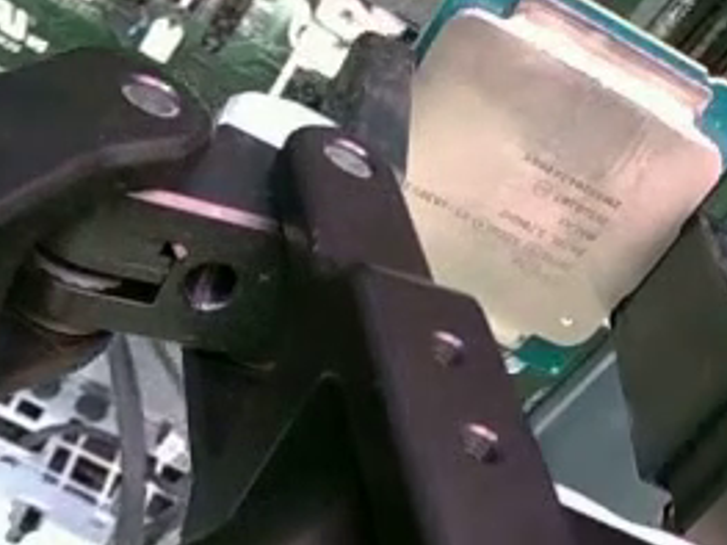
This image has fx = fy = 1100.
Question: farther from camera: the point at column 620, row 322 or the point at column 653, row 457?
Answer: point at column 620, row 322

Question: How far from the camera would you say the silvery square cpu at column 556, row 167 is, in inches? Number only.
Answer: 5.6

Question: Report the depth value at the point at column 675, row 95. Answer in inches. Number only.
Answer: 5.6

